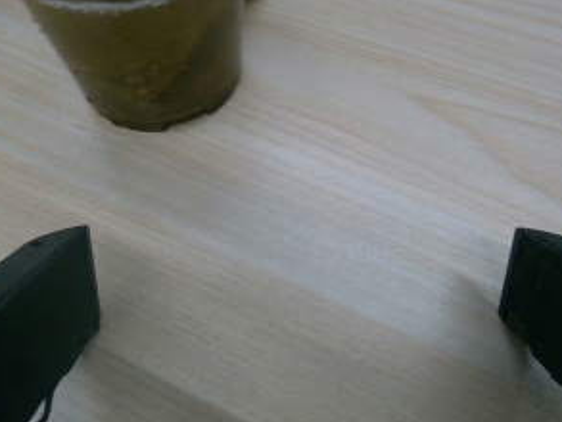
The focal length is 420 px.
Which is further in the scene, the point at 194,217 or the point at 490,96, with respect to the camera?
the point at 490,96

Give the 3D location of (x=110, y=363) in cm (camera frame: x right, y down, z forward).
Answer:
(-4.1, 3.6, 9.7)

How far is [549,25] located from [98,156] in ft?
0.515

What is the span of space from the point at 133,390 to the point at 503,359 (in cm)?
8.7

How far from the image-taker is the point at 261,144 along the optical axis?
0.404 ft

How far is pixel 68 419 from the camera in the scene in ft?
0.300

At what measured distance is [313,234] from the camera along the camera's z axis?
11.3 centimetres

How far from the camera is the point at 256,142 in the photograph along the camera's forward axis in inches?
4.86

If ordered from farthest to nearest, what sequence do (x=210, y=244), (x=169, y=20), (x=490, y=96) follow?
(x=490, y=96) > (x=210, y=244) > (x=169, y=20)

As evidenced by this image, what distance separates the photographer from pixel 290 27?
0.474 ft

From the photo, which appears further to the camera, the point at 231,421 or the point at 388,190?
the point at 388,190

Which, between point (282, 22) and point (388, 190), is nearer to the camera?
point (388, 190)

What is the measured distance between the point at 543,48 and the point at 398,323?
11.0 centimetres

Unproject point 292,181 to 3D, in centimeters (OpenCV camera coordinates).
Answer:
(0.3, -0.8, 11.8)

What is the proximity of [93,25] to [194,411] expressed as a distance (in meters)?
0.088

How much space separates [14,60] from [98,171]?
5.8 centimetres

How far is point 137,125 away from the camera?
0.402ft

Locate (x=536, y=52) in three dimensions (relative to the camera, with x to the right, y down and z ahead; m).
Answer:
(0.086, -0.053, 0.144)

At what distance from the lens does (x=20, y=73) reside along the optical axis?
133mm

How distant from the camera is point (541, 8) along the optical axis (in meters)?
0.152

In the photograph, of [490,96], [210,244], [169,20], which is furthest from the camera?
[490,96]

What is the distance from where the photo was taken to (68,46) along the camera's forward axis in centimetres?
9.6

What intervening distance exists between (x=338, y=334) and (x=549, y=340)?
43 millimetres
